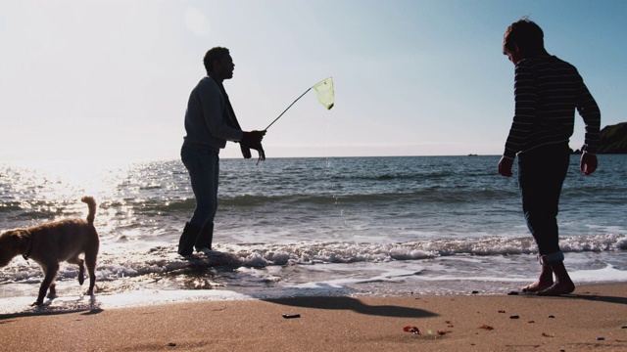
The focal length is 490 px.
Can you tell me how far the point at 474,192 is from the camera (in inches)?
665

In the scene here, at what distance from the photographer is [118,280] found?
4.34m

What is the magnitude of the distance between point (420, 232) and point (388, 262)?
9.24 feet

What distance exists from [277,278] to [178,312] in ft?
5.40

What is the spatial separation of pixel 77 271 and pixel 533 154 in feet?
13.5

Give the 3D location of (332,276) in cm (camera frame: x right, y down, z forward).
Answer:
(18, 95, 462)

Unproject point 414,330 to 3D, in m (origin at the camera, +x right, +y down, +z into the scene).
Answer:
(0.52, 0.79, 2.50)

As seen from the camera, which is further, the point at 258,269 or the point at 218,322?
the point at 258,269

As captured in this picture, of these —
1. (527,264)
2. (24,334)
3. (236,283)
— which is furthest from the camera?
(527,264)

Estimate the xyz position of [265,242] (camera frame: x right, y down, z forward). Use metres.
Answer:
(-0.67, 0.94, 6.86)

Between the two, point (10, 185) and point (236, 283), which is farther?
point (10, 185)

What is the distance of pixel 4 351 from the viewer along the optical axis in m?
2.27

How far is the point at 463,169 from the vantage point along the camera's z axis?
40.3m

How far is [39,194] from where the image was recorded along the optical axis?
1875 cm

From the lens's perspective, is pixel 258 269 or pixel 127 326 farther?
pixel 258 269

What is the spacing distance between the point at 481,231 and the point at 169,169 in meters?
46.5

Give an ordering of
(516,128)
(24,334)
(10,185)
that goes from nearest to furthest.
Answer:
1. (24,334)
2. (516,128)
3. (10,185)

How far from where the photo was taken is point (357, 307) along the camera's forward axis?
315 centimetres

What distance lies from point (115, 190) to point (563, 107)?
20.9 meters

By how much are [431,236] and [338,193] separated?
979 cm

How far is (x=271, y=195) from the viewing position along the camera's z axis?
16016 mm

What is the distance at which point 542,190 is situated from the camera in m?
3.49

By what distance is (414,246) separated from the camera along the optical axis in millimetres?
5992
